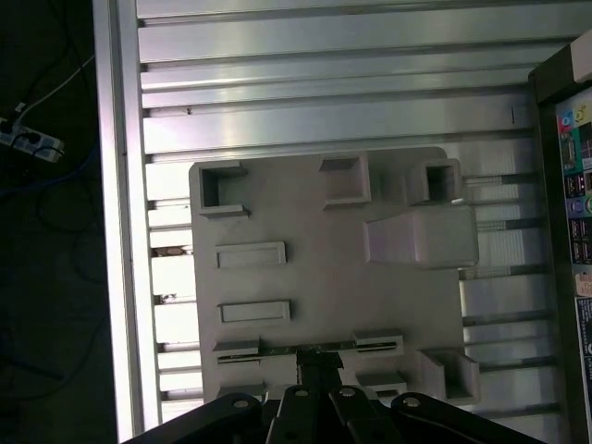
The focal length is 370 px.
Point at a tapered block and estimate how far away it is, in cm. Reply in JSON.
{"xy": [421, 236], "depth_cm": 16.7}
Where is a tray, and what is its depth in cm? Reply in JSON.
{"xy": [314, 278], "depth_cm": 30.1}
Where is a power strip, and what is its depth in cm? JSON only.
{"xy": [25, 143], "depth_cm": 110.4}
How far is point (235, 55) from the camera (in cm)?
31.5
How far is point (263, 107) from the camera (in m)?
0.315
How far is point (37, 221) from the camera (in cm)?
111.2
